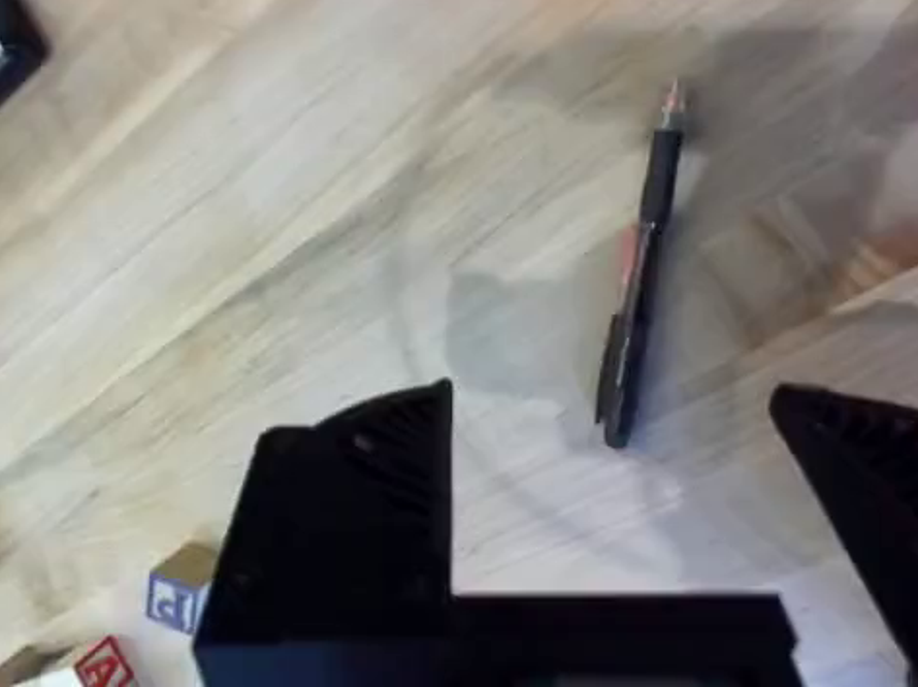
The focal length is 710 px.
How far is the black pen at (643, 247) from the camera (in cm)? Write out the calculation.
Physical size ≈ 14.3 cm
Opposite edges: (608, 444), (674, 81)
Size in pixels = √((674 − 608)² + (444 − 81)²) = 369 px
Distance = focal length × physical size / size in pixels = 710 × 14.3 / 369 = 27.5 cm
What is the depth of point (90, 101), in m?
0.341
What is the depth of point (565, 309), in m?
0.294
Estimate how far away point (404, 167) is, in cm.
30.2
